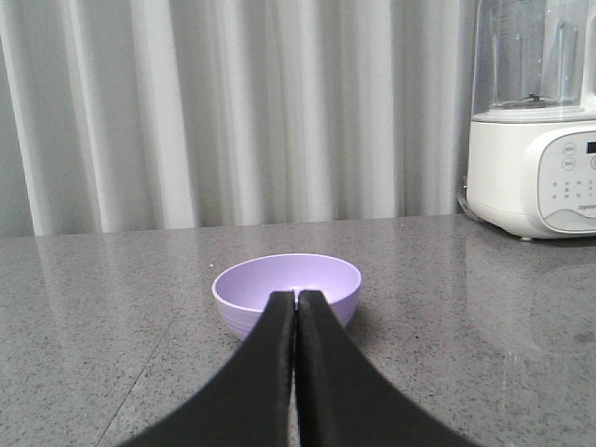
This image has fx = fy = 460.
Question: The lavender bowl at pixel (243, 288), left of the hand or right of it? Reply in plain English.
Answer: In this image, the lavender bowl at pixel (243, 288) sits on the gripper's left.

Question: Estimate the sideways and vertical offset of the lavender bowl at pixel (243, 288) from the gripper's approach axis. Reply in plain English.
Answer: In gripper coordinates, pointing the fingers straight at the lavender bowl at pixel (243, 288) calls for a shift of 5.2 centimetres to the left and 16.5 centimetres down.

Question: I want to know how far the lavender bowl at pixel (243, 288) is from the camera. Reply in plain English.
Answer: The depth of the lavender bowl at pixel (243, 288) is 45.4 centimetres.

